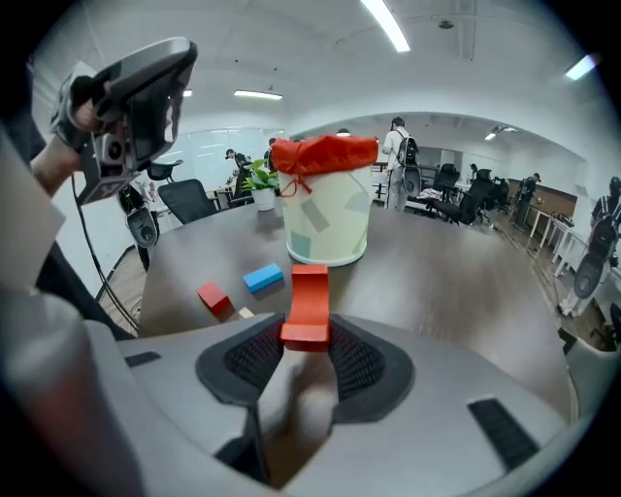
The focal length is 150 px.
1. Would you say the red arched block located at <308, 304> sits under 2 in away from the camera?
No.
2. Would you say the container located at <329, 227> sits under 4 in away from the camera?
No.
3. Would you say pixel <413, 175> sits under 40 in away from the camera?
No.
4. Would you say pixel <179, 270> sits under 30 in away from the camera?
Yes.
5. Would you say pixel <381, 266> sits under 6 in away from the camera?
No.
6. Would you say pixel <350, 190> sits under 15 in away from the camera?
Yes.
